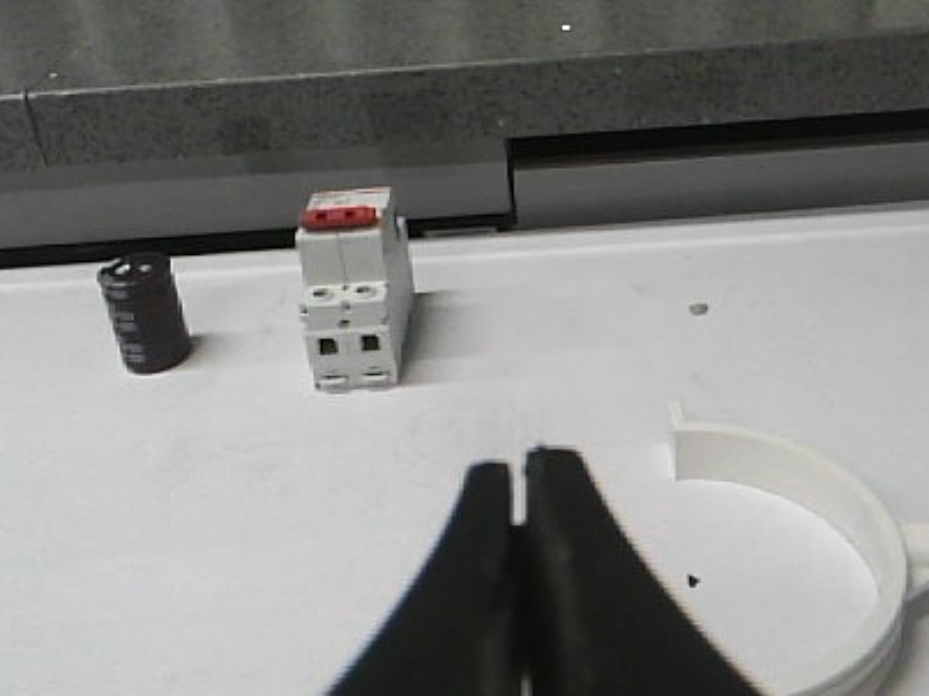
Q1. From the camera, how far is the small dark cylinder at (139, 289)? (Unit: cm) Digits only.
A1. 48.1

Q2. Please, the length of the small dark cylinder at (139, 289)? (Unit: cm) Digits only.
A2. 5.3

